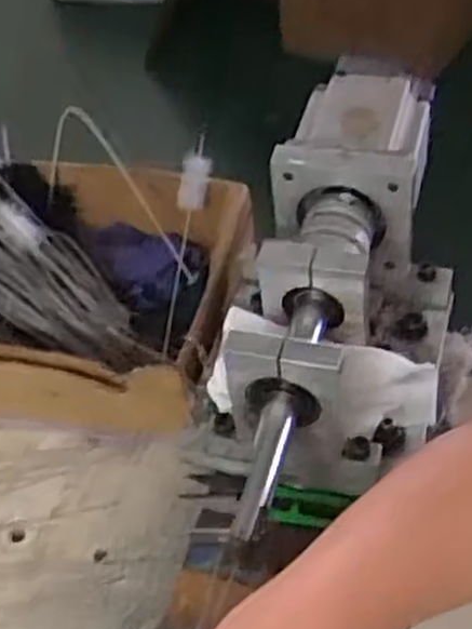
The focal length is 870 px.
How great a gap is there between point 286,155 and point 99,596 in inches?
11.82

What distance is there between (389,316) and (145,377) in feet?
0.55

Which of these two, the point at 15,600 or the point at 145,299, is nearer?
the point at 15,600

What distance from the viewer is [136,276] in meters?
0.67

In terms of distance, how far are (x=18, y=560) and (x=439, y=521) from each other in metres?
0.33

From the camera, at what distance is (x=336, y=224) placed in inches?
20.63

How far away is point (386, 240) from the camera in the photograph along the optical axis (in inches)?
21.89

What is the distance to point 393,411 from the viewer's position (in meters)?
0.51

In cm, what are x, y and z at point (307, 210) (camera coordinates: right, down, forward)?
(4.4, -6.4, 54.4)

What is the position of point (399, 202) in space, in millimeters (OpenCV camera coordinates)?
(100, -68, 535)

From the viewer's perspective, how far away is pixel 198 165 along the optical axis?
661 mm

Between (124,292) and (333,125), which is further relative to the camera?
(124,292)

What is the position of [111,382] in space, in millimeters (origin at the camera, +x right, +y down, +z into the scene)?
(-79, 44, 556)

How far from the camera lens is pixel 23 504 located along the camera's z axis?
0.60 metres

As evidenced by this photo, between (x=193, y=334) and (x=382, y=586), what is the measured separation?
0.832ft

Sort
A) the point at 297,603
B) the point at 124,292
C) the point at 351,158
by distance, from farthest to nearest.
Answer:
the point at 124,292, the point at 351,158, the point at 297,603

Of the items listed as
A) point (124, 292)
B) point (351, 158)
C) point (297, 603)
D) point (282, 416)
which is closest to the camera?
point (297, 603)

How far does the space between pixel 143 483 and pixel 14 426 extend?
4.65 inches

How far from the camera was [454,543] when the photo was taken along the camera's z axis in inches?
13.60

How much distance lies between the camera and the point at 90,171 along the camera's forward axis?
2.253 ft

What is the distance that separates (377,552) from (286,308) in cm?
19.2

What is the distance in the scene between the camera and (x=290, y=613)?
32.0cm

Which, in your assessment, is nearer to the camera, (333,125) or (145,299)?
(333,125)
